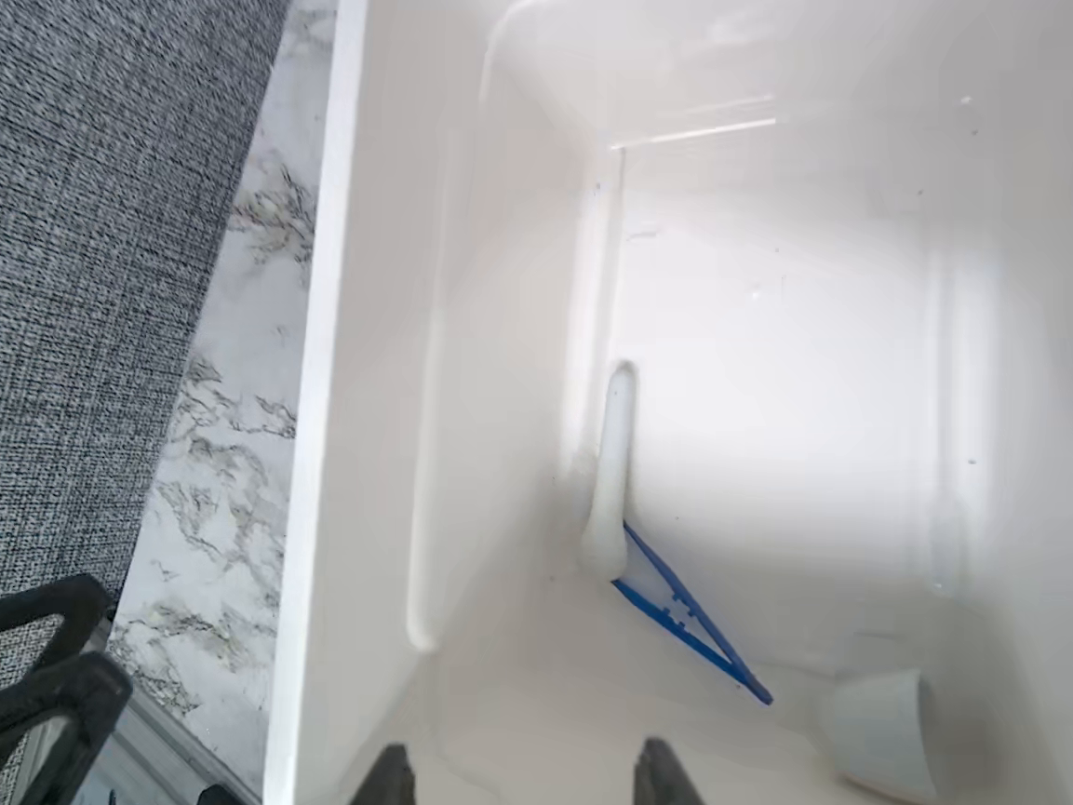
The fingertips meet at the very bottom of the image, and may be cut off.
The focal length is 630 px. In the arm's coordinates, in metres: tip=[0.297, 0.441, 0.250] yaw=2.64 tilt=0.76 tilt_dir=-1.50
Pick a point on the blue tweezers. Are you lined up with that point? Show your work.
Blue tweezers: pixel (726, 661)
Going straight down, the gripper lands at: (724, 607)
Offset right in the picture ~ 0.000 m
Offset up in the picture ~ -0.021 m
Picture right, in the arm's axes = (cos(yaw), sin(yaw)) = (cos(2.64), sin(2.64)) = (-0.877, 0.481)
Picture up, in the arm's axes = (-sin(yaw), cos(yaw)) = (-0.481, -0.877)
Move = offset right * picture right + offset up * picture up = 0.000 * (-0.877, 0.481) + (-0.021) * (-0.481, -0.877) = (0.010, 0.018) m
New position = tip + move = (0.297, 0.441) + (0.010, 0.018) = (0.307, 0.459) m
Distance to move = sqrt(0.010**2 + 0.018**2) = 0.021 m
Lined up (within 0.02 m)? 0.021 >= 0.02, so no
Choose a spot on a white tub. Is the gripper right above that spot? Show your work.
White tub: pixel (893, 164)
Going straight down, the gripper lands at: (724, 607)
Offset right in the picture ~ 0.084 m
Offset up in the picture ~ 0.188 m
Picture right, in the arm's axes = (cos(yaw), sin(yaw)) = (cos(2.64), sin(2.64)) = (-0.877, 0.481)
Picture up, in the arm's axes = (-sin(yaw), cos(yaw)) = (-0.481, -0.877)
Move = offset right * picture right + offset up * picture up = 0.084 * (-0.877, 0.481) + 0.188 * (-0.481, -0.877) = (-0.164, -0.124) m
New position = tip + move = (0.297, 0.441) + (-0.164, -0.124) = (0.133, 0.317) m
Distance to move = sqrt((-0.164)**2 + (-0.124)**2) = 0.206 m
Lined up (within 0.02 m)? 0.206 >= 0.02, so no
